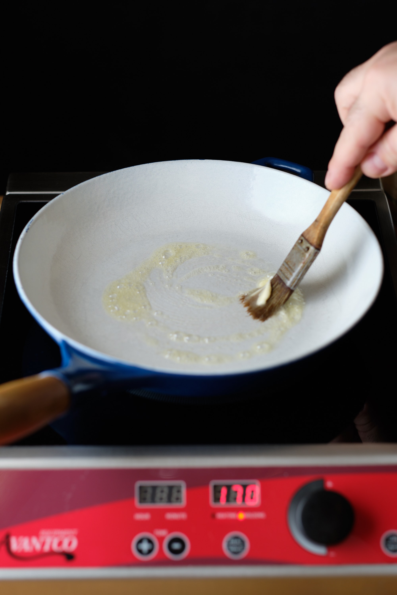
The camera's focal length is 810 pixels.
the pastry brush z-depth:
24.0 inches
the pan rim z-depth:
19.6 inches
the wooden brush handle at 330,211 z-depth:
23.7 inches
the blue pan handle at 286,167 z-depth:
27.9 inches
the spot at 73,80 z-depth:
31.5 inches
